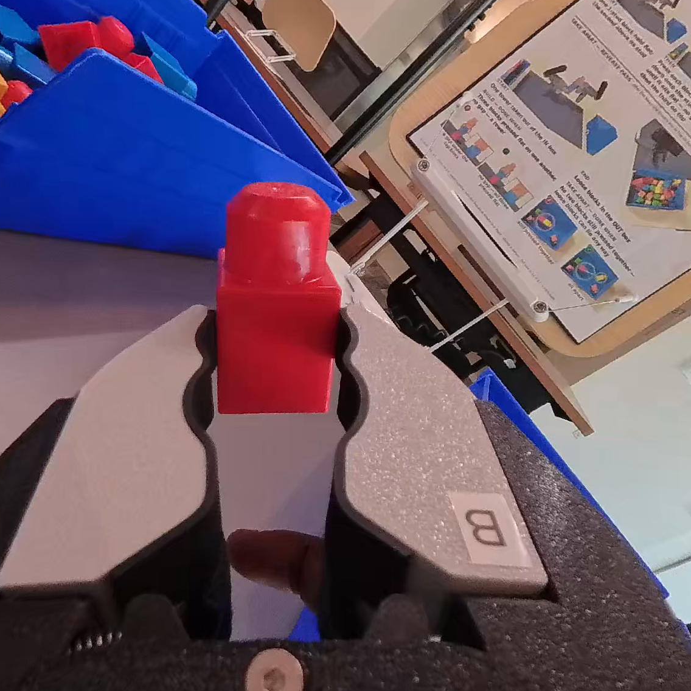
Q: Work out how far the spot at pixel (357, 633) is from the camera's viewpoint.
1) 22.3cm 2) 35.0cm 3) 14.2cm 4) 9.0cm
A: 3
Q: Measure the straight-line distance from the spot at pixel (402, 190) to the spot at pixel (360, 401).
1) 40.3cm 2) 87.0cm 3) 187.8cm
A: 3
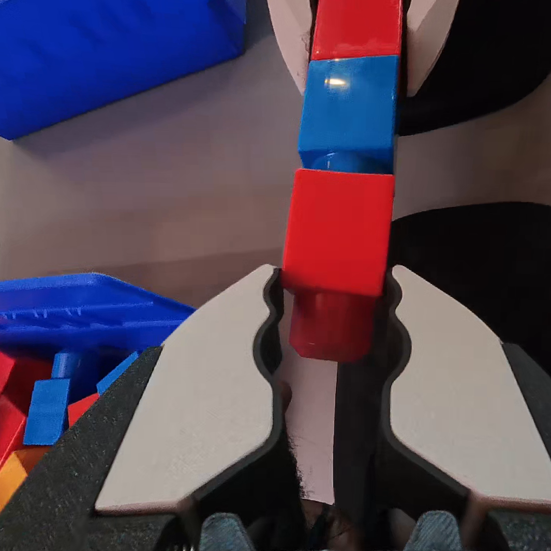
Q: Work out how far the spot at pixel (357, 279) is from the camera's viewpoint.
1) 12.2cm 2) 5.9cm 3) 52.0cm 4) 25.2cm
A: 1
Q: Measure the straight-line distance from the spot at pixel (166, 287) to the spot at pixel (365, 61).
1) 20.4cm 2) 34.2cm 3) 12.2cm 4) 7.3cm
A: 1
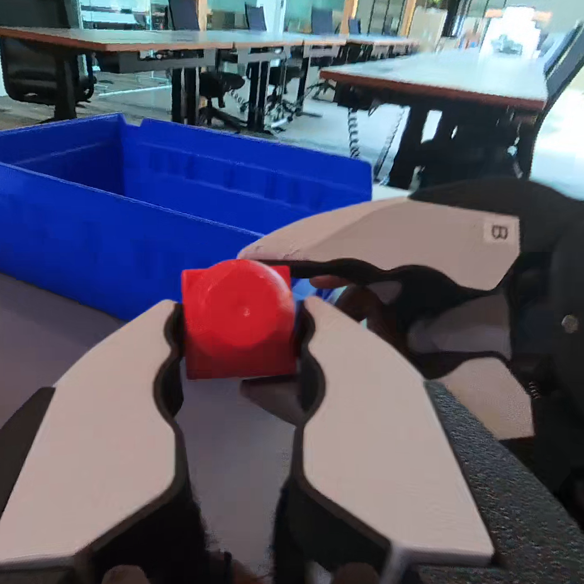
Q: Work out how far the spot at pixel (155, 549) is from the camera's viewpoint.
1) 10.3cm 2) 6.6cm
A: 2
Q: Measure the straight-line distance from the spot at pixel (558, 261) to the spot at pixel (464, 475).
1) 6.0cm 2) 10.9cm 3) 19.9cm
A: 2
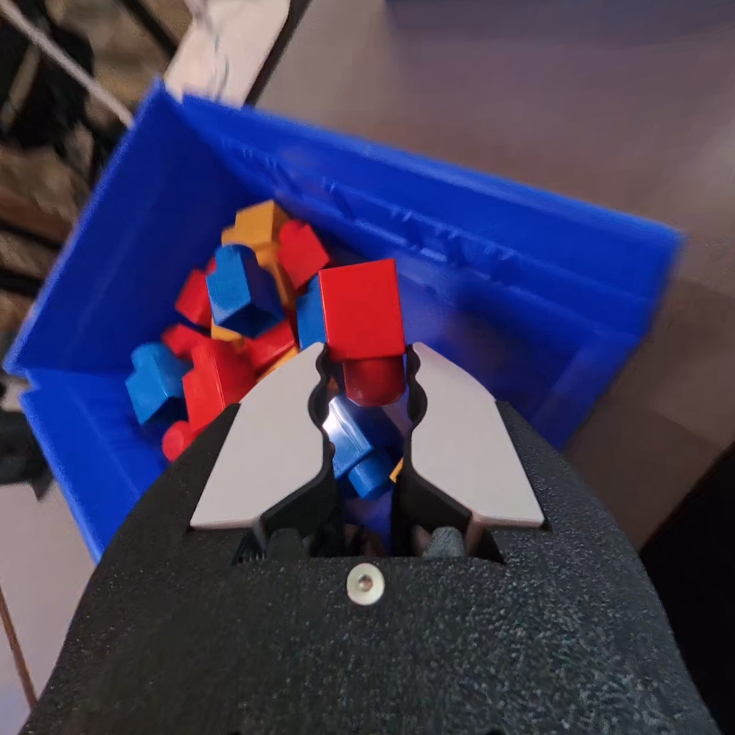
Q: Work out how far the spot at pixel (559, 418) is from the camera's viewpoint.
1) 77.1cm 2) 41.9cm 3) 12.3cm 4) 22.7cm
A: 3
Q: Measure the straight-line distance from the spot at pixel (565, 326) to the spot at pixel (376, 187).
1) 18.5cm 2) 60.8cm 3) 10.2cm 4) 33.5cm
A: 3
